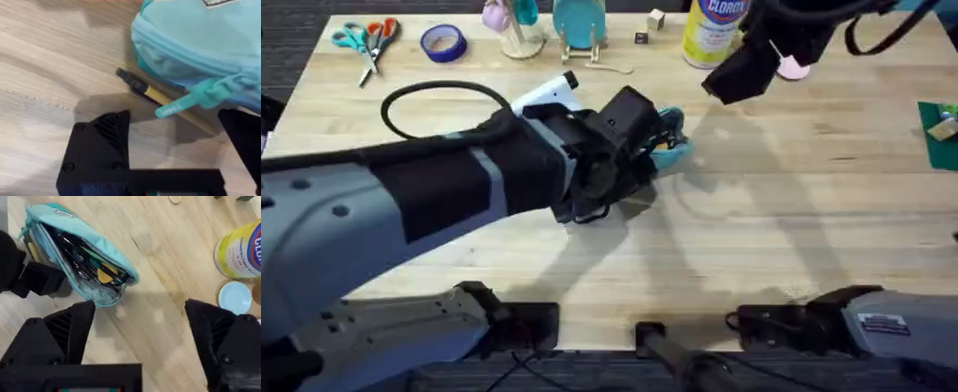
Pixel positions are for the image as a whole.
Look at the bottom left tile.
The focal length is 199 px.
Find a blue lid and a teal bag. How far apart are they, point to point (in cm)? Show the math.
Blue lid: pixel (234, 296), depth: about 45.1 cm
Teal bag: pixel (76, 256), depth: about 38.1 cm
Offset across the image: about 34.6 cm
Depth offset = 45.1 - 38.1 = 7.0 cm
Distance = sqrt(offset across the image^2 + depth offset^2) = sqrt(34.6^2 + 7.0^2) = 35.3 cm
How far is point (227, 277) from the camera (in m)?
0.46
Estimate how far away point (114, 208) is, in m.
0.42
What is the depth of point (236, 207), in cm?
45.6
